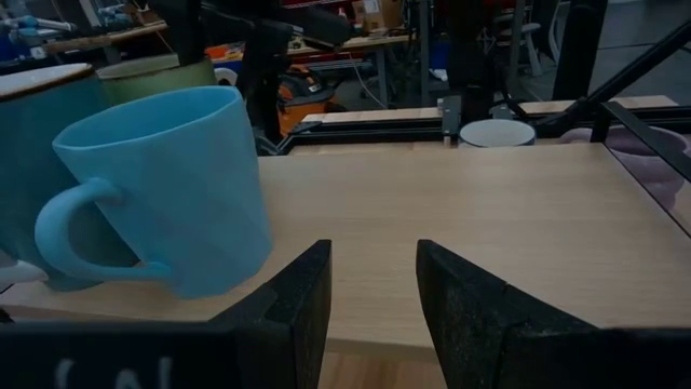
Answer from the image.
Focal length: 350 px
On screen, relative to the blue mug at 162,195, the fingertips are lower.
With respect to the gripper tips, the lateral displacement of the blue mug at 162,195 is 9.3 cm to the left.
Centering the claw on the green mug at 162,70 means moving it 14.3 cm to the left and 5.6 cm up.
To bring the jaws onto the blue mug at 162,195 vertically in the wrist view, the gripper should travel 0.4 cm up.
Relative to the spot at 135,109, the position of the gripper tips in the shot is lower.
